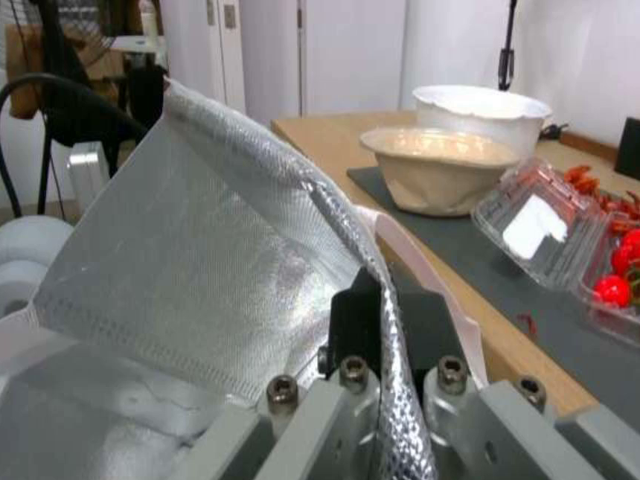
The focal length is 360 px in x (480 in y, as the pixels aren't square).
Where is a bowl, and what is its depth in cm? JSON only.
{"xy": [437, 172], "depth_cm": 41.8}
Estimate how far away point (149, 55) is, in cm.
172.8
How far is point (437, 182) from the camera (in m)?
0.425
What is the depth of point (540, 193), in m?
0.391
